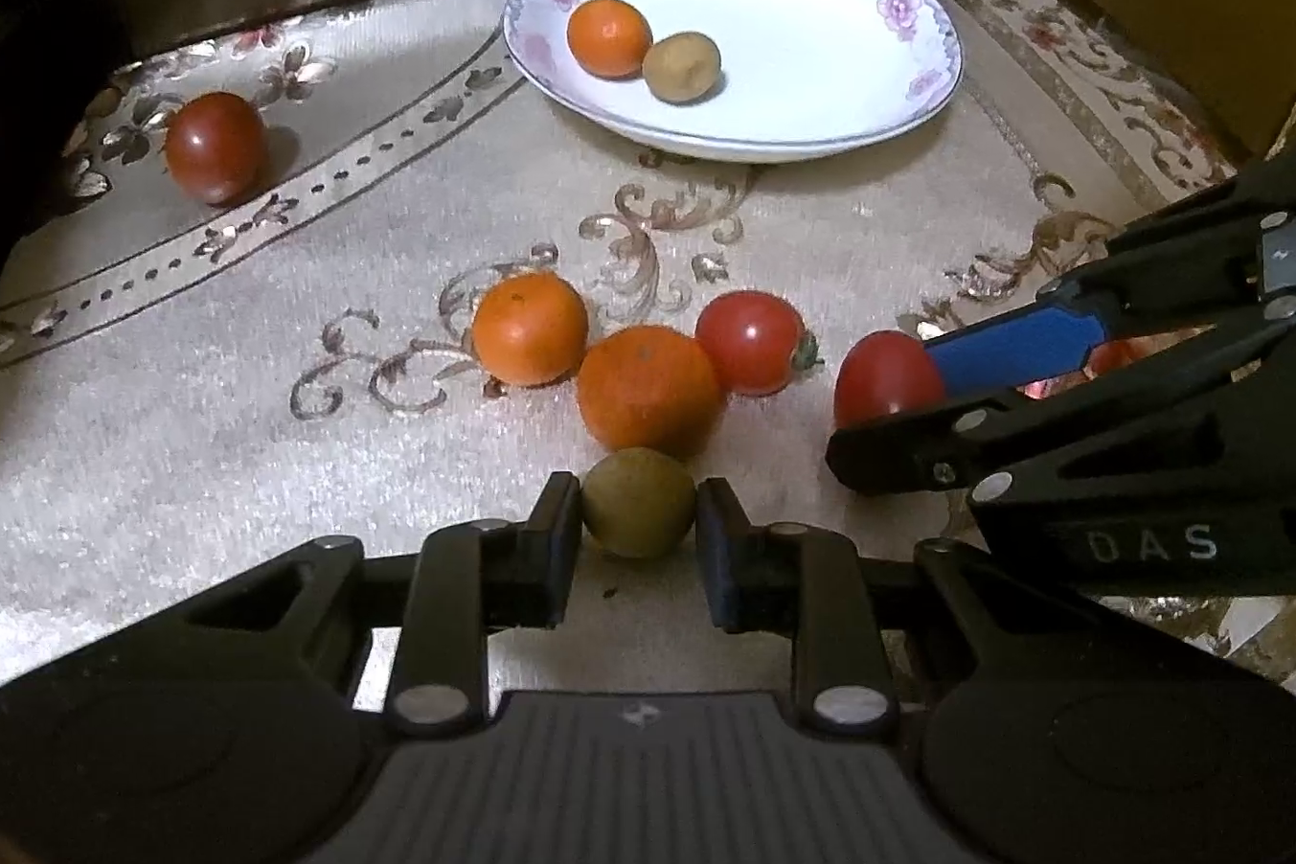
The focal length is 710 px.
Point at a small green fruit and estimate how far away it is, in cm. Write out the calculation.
Location: (639, 503)
Opposite edges: (638, 447), (638, 561)
Apparent span = 561 - 447 = 114 px
True span ≈ 2.5 cm
Distance from the camera = focal length × true span / apparent span = 710 × 2.5 / 114 = 15.6 cm
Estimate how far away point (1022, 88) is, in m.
0.28
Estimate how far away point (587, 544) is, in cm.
16.6
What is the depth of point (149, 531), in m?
0.16
